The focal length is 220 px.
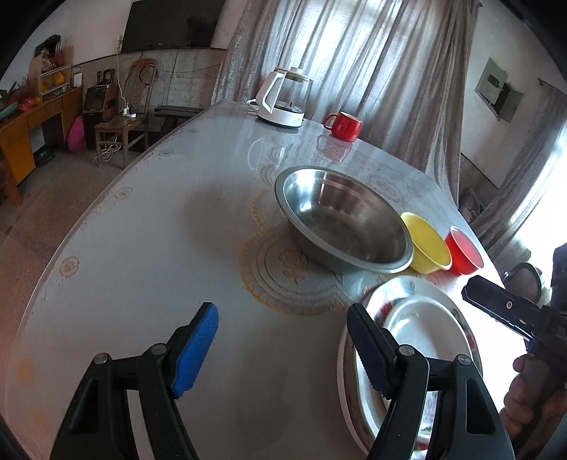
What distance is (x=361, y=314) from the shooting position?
0.329ft

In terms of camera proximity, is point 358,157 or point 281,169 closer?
point 281,169

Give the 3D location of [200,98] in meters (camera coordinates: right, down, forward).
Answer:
(-0.714, -1.305, 1.494)

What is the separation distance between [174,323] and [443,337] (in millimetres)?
283

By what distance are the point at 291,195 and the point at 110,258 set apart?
0.671 feet

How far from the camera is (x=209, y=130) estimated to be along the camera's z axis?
40.4 centimetres

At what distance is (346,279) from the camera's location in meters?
0.230

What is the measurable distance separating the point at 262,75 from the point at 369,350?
1.899 metres

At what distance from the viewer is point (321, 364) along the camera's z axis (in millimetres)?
159

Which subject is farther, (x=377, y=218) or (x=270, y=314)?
(x=377, y=218)

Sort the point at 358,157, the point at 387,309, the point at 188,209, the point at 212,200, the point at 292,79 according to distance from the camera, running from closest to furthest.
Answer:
the point at 387,309, the point at 188,209, the point at 212,200, the point at 292,79, the point at 358,157

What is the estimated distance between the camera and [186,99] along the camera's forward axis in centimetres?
149.2

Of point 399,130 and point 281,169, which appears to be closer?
point 281,169

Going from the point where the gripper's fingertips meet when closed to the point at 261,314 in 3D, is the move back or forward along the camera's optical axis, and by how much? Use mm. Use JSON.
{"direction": "forward", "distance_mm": 46}

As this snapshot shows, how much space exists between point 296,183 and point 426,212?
16.52 inches

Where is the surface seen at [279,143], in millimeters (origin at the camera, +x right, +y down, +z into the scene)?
(-5, -227, 442)

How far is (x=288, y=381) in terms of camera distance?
0.143 m

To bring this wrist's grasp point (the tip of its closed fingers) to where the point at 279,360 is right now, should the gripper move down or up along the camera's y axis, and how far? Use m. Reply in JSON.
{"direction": "down", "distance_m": 0.054}

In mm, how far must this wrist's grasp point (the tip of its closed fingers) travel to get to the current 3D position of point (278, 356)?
57

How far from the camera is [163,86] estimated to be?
4.429 ft

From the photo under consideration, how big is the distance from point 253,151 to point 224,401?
0.386 m

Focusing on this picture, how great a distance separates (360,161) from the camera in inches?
20.85

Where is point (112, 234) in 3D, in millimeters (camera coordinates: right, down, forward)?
(-177, -13, 177)

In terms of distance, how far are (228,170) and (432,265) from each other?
0.329 m

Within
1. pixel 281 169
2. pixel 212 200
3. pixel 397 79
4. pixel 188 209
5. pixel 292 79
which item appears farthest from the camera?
pixel 397 79

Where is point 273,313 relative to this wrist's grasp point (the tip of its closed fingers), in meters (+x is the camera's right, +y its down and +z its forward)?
(-0.007, 0.022, 0.049)

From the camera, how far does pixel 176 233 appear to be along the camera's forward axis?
0.205 meters
